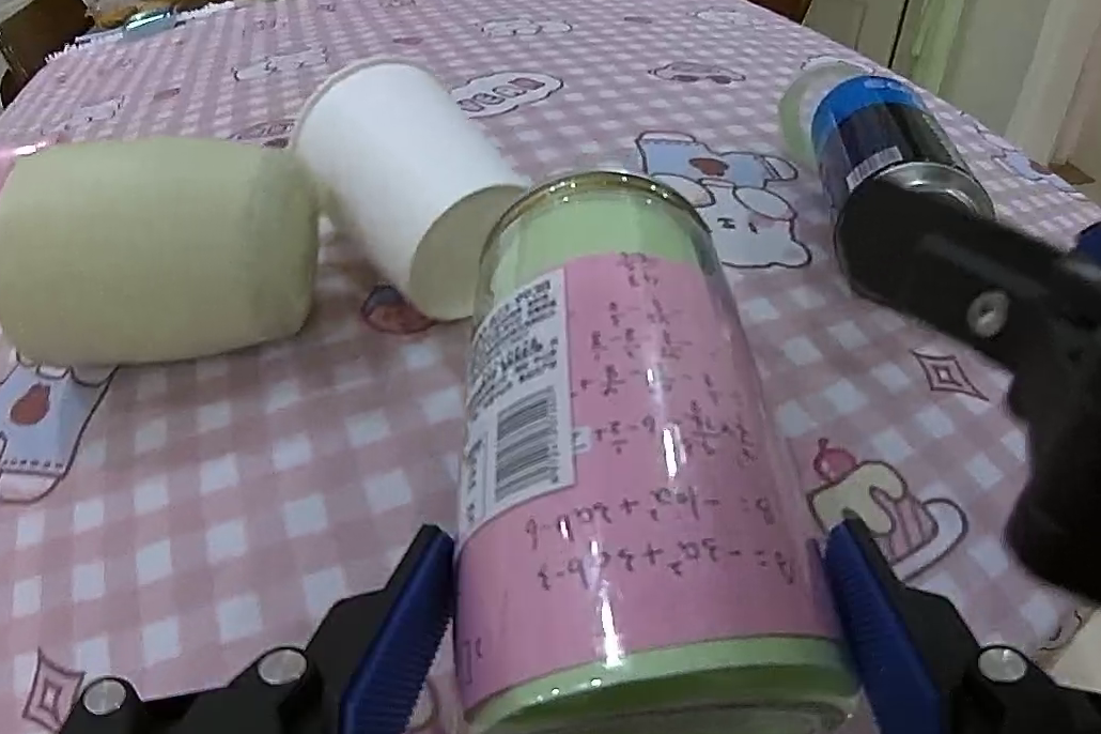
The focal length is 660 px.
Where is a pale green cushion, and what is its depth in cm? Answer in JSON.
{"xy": [151, 258], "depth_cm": 15.0}
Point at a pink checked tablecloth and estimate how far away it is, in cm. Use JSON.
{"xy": [203, 504], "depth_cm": 15.4}
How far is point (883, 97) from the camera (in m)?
0.268
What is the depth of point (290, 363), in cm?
19.8
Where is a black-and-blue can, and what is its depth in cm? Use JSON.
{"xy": [888, 162], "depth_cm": 22.3}
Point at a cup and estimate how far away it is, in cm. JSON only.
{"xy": [632, 460], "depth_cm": 10.0}
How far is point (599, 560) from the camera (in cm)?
8.9
